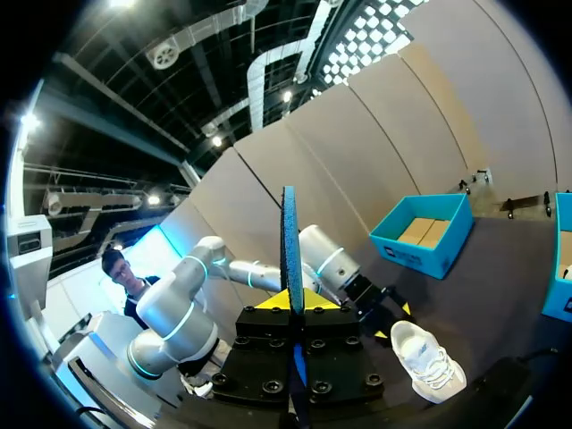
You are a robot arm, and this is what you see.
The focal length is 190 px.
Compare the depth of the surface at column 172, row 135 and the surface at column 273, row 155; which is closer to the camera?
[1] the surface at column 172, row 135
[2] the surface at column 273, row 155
[2] the surface at column 273, row 155
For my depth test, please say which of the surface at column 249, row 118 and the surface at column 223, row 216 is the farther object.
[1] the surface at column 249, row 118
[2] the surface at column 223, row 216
[1] the surface at column 249, row 118
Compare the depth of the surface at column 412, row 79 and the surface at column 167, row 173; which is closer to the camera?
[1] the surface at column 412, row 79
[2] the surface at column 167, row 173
[1] the surface at column 412, row 79
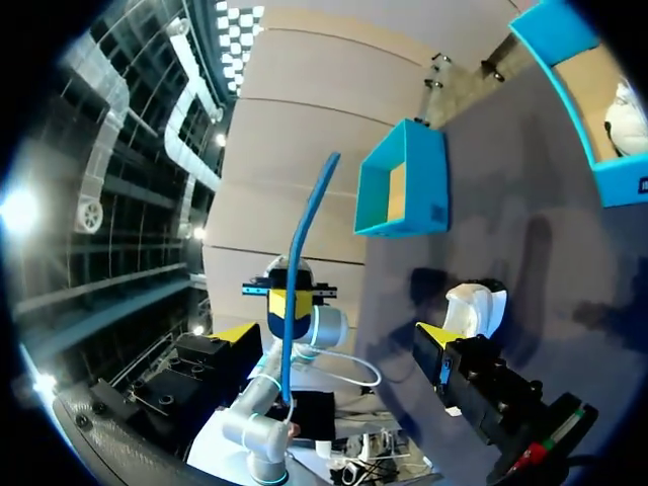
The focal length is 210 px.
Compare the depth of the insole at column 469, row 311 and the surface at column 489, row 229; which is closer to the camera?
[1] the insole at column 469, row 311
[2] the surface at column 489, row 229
[1] the insole at column 469, row 311
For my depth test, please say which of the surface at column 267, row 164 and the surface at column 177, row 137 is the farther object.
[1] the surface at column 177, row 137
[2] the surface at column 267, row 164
[1] the surface at column 177, row 137
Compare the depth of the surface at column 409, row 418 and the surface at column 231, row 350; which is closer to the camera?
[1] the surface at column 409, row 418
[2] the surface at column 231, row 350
[2] the surface at column 231, row 350
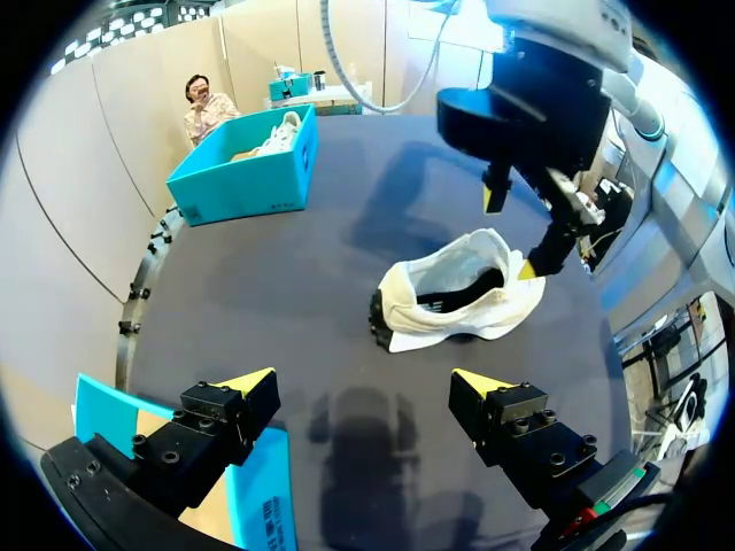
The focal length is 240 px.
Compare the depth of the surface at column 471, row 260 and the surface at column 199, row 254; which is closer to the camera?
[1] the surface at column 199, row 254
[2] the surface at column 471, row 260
[2] the surface at column 471, row 260
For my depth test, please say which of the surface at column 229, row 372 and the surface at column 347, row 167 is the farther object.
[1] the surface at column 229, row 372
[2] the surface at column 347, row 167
[2] the surface at column 347, row 167
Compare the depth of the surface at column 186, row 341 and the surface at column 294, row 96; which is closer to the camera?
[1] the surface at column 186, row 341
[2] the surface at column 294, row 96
[1] the surface at column 186, row 341
